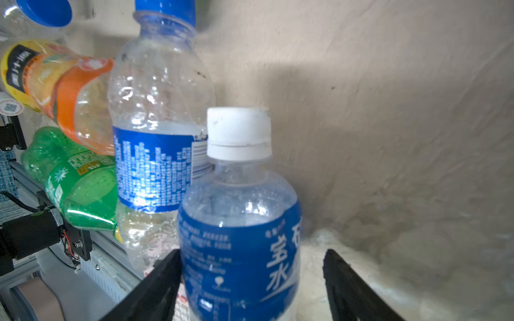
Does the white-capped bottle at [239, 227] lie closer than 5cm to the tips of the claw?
yep
